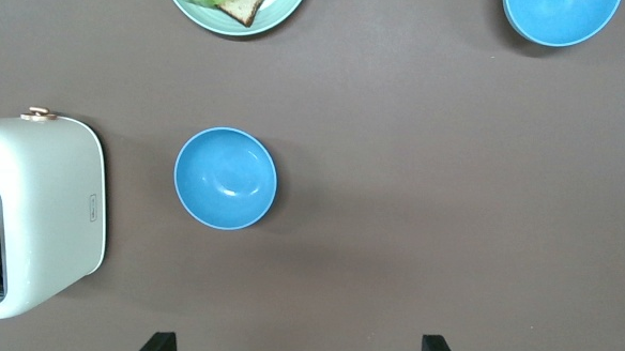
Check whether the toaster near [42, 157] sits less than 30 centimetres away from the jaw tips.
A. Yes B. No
B

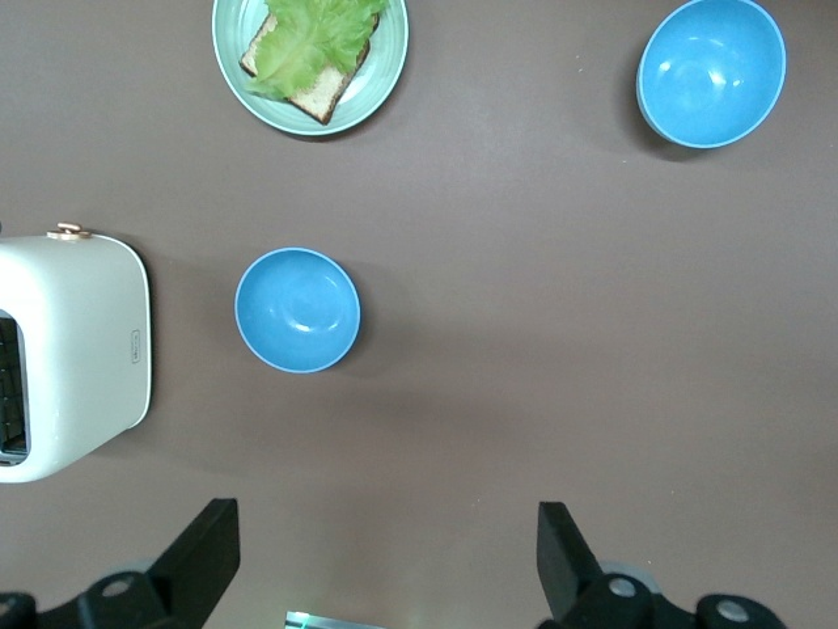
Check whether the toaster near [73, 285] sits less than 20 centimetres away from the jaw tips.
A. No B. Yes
A

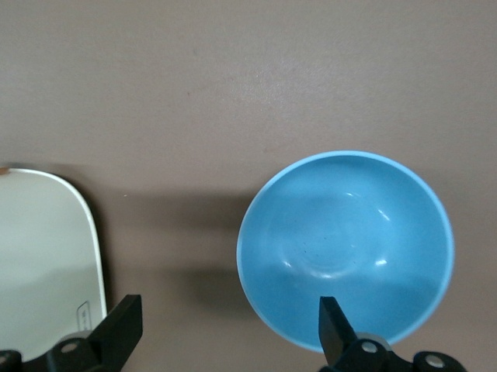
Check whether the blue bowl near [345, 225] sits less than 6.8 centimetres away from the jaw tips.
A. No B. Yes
A

